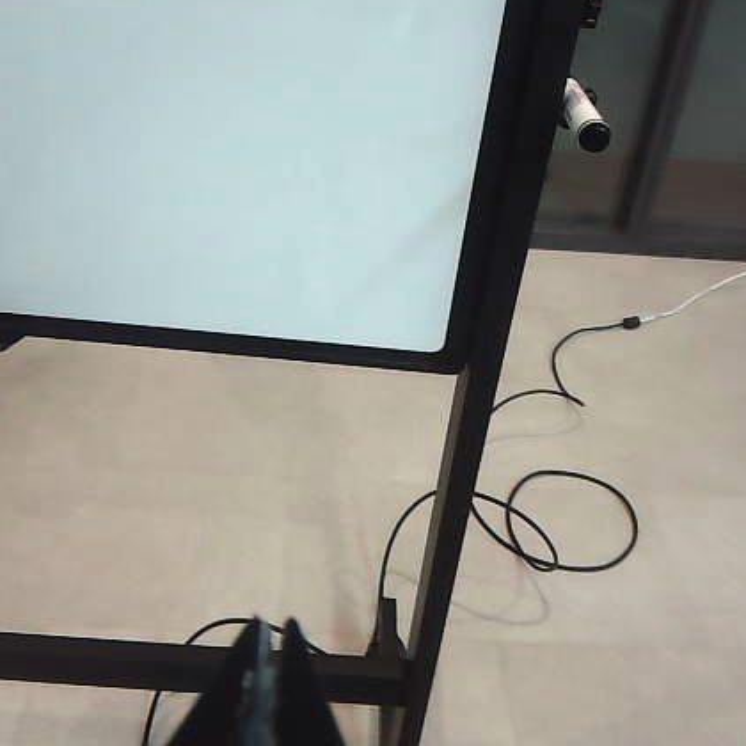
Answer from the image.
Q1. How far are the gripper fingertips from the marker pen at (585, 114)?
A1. 14.0 inches

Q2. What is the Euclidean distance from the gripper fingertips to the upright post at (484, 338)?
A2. 16.5 inches

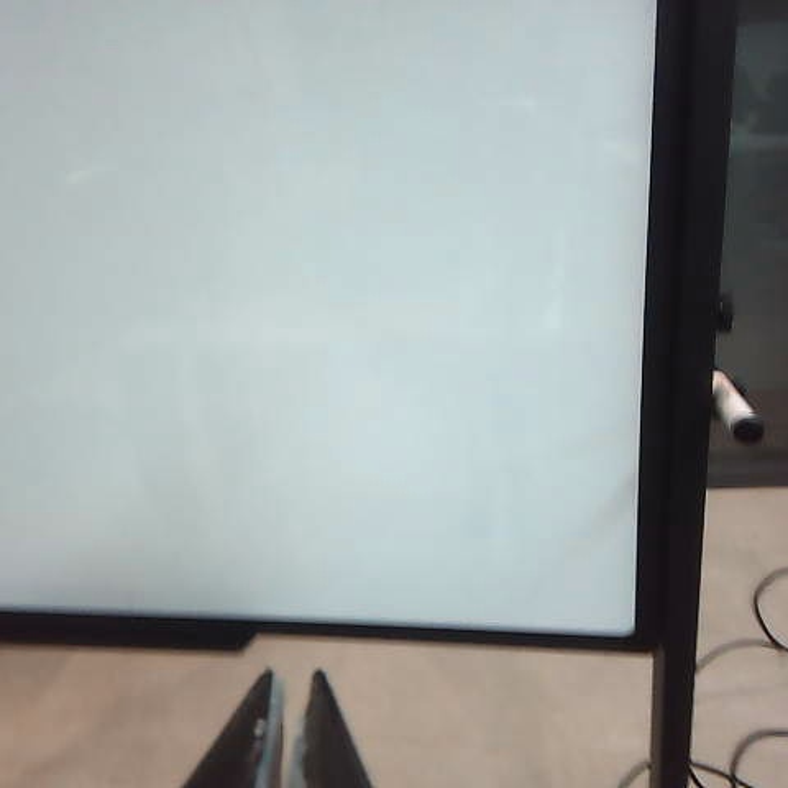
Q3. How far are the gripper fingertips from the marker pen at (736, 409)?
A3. 15.0 inches

